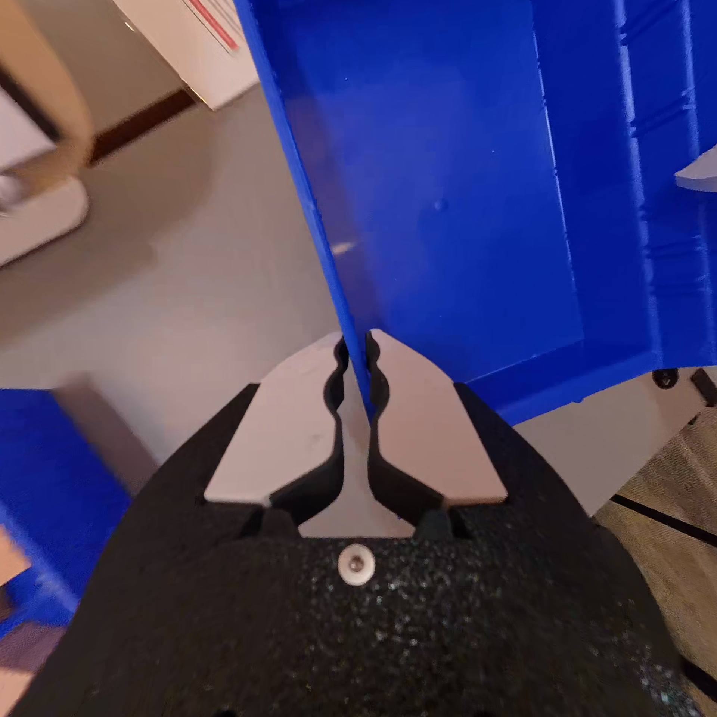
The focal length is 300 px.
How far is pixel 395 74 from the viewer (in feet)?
0.612

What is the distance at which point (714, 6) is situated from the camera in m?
0.133

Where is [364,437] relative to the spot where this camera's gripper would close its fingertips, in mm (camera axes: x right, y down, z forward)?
(7, 89, 156)

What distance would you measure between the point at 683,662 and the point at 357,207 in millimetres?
1045

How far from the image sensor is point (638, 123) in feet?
0.557

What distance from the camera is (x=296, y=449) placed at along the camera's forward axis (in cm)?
7.3

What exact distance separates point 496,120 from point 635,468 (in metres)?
0.386

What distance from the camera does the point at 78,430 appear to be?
26.2 cm

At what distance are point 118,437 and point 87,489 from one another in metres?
0.048

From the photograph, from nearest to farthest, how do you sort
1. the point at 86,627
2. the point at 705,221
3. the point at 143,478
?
the point at 86,627, the point at 705,221, the point at 143,478

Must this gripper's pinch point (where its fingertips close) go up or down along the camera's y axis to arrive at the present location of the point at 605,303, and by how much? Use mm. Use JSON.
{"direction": "up", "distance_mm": 29}

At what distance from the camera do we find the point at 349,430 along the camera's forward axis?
29.7cm

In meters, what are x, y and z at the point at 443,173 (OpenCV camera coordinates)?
(0.057, -0.124, 0.201)

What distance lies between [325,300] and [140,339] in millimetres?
171

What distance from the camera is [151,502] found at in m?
0.062

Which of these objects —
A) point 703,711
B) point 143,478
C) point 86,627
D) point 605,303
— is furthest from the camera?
point 703,711

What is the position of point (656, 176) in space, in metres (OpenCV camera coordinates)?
(0.169, -0.103, 0.170)

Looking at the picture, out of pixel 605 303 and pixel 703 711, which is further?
pixel 703 711

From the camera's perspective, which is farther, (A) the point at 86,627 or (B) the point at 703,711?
(B) the point at 703,711

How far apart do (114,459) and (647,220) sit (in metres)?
0.435

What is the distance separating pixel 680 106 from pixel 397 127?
146mm

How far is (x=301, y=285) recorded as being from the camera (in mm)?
295

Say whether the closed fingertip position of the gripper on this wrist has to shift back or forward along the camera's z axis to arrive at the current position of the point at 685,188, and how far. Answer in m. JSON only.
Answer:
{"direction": "forward", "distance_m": 0.018}

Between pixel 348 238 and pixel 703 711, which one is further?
pixel 703 711

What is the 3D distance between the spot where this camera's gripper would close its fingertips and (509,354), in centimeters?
14.3

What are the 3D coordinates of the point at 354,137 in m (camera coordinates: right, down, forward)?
(-0.002, -0.138, 0.188)

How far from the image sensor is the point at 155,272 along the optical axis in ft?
0.907
